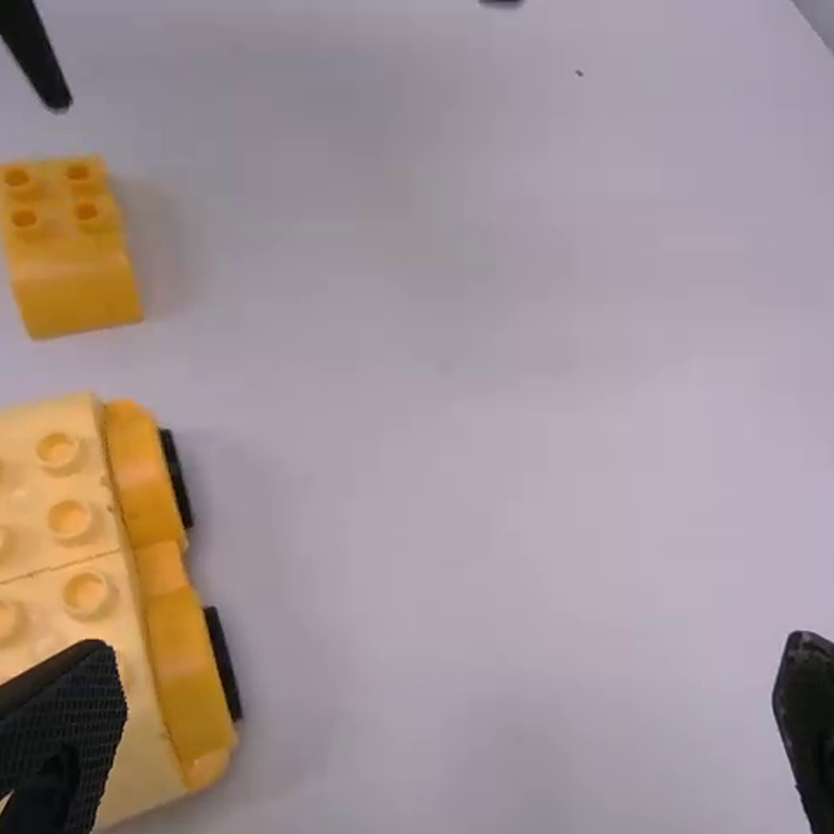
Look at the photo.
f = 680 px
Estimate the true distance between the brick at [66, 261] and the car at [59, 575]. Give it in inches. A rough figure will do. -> 4 inches
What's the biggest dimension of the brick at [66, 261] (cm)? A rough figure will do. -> 5 centimetres
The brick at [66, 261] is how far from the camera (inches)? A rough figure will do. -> 7 inches
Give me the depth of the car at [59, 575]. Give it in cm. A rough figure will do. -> 13 centimetres
